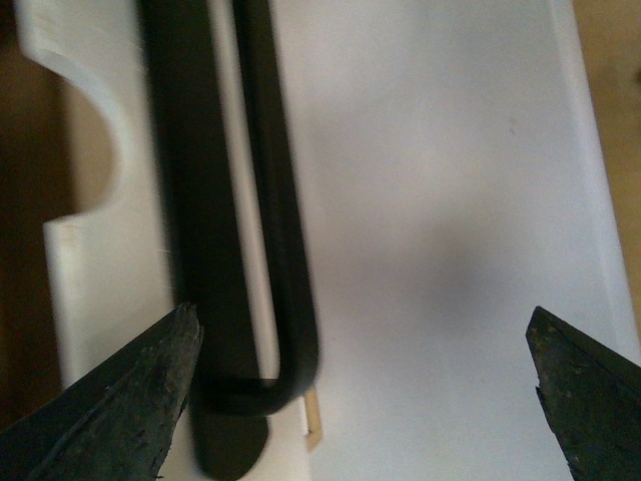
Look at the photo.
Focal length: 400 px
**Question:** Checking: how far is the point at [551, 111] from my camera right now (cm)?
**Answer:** 23.3

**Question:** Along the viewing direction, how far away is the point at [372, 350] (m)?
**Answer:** 0.300

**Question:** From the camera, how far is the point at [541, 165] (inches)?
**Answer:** 9.3

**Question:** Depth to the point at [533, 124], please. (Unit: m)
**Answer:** 0.238

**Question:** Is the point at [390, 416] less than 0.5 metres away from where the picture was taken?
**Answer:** yep

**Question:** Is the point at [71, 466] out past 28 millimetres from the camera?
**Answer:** yep

